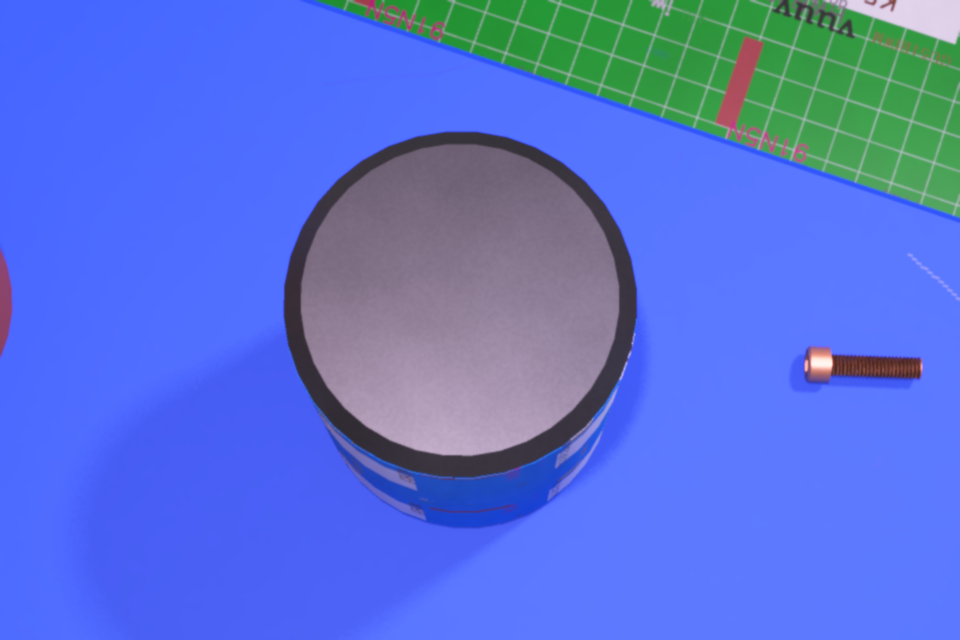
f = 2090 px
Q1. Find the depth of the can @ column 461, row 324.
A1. 43.1 cm

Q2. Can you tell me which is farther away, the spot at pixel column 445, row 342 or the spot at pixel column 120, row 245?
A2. the spot at pixel column 120, row 245

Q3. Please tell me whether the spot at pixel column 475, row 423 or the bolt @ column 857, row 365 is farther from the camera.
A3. the bolt @ column 857, row 365

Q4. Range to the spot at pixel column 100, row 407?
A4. 53.9 cm

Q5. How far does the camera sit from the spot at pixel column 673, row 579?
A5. 52.9 cm

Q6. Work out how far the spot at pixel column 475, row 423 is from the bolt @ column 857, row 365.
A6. 14.5 cm

